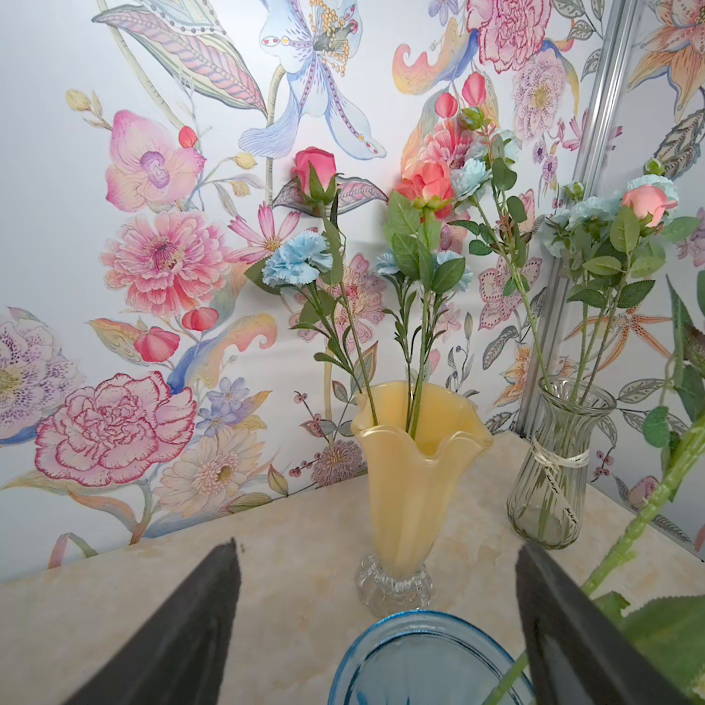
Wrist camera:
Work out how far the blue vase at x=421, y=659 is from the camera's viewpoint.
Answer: 8.0 inches
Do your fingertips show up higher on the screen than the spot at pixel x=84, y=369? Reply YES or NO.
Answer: NO
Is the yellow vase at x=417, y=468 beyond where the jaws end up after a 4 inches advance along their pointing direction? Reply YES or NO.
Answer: YES
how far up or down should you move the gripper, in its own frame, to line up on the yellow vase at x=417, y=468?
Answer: 6.5 inches down
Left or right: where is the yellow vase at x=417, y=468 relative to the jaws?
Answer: right
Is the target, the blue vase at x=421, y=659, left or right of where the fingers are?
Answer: right
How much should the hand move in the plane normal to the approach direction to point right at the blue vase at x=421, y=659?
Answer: 0.9 inches right; 5.5 inches down
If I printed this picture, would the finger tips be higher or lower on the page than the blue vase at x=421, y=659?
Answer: higher
